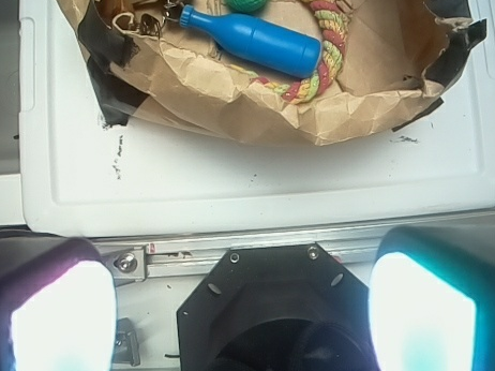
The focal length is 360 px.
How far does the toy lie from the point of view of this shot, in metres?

Roughly 0.27 metres.

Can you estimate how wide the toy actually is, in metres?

Roughly 0.03 metres.

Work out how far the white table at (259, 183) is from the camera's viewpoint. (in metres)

Roughly 0.29 metres.

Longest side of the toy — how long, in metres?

Roughly 0.11 metres.

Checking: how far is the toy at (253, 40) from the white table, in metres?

Roughly 0.11 metres.

